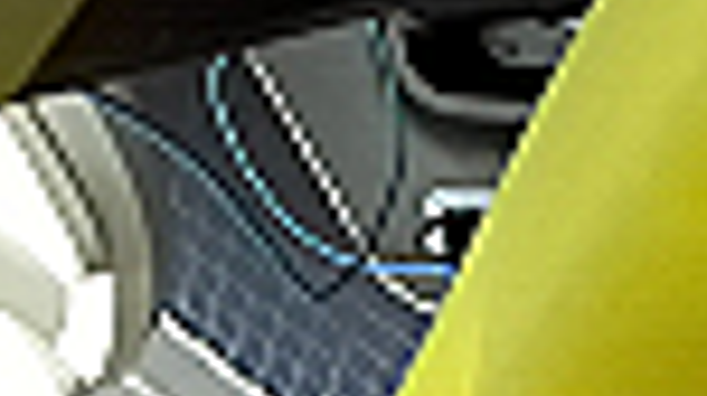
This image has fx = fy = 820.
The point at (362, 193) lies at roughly 538 mm from the camera.
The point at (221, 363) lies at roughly 1178 mm from the camera.
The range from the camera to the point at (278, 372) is 1111 mm.
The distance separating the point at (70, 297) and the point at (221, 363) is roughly 529 mm.
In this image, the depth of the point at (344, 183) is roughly 545 mm.
